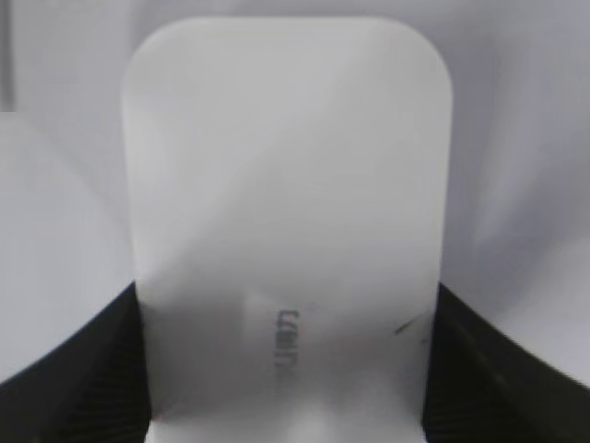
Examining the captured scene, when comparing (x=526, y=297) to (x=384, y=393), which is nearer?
(x=384, y=393)

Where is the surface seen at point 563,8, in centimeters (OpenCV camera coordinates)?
(5.8, -4.6, 10.5)

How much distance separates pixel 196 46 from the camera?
87 mm

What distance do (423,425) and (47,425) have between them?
0.076 metres

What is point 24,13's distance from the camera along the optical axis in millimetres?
113

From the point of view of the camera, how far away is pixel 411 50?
0.284 ft

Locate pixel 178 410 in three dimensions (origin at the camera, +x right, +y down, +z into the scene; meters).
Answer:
(-0.026, 0.042, 0.108)

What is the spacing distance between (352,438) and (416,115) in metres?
0.072

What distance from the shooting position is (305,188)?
3.70 inches

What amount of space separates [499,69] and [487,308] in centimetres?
6.4

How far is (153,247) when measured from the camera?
9.8 centimetres

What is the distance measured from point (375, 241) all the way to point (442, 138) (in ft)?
0.077

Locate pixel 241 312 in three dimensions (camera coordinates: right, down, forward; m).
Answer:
(-0.011, 0.019, 0.102)

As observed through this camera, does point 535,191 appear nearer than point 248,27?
No

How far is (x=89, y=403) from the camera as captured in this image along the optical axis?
0.074 meters

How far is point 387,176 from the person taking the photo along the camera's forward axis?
0.093m

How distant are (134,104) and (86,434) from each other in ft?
0.185

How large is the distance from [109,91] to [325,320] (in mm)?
77

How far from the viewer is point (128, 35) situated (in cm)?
11.4

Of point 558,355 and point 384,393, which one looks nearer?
point 384,393

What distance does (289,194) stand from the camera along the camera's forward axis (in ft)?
0.310

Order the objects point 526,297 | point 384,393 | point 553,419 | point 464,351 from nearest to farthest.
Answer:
1. point 553,419
2. point 464,351
3. point 384,393
4. point 526,297

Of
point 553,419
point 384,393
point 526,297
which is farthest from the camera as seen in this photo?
point 526,297
